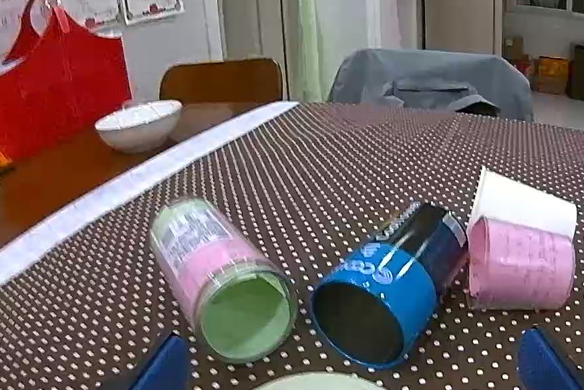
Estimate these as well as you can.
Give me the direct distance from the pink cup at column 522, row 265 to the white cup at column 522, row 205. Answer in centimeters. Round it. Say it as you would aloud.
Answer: Seven centimetres
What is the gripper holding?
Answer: The gripper doesn't appear to be holding anything.
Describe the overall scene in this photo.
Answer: Several cups and cylindrical containers lie on their sides on a table with a brown, white-dotted cloth. A white bowl sits on a bare wooden part of the table, with a red bag nearby. Behind the table are a wooden chair back and another chair draped in grey.
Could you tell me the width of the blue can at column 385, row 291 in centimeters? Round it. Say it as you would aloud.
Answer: Six centimetres
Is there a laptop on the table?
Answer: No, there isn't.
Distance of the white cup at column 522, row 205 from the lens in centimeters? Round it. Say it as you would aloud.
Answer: Thirty centimetres
